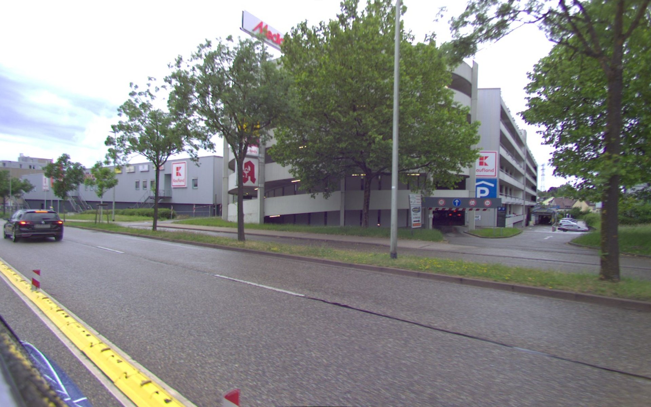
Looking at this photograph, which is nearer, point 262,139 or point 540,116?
point 262,139

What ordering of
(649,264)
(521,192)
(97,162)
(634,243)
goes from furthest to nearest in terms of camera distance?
(521,192), (97,162), (634,243), (649,264)

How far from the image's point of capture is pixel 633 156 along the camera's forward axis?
11.4 metres

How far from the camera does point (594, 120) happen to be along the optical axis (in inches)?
609

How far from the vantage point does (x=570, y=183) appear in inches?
720

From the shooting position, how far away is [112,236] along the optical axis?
20.5 m

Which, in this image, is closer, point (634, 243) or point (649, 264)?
point (649, 264)

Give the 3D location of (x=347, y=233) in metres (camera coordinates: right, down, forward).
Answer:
(1.57, 1.79, 20.07)

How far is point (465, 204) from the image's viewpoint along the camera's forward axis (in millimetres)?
26665

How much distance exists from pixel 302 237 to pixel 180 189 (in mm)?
40410

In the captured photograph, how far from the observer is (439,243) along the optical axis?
15956 mm

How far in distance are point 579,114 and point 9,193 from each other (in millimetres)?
86584

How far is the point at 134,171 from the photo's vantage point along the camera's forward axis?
6271cm

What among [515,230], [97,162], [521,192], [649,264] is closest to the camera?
[649,264]

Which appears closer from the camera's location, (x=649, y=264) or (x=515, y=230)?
(x=649, y=264)

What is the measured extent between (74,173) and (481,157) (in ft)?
114

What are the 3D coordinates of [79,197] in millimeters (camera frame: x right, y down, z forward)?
(-56499, -1045, 79208)

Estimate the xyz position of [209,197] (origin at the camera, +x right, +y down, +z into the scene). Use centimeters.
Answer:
(-1633, -70, 4986)

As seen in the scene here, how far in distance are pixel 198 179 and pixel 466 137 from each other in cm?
4325

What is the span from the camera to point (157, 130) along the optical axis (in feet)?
61.9

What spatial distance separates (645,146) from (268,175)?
23.3 m

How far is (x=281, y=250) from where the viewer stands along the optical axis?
39.4 ft

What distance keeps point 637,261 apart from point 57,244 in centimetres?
2195
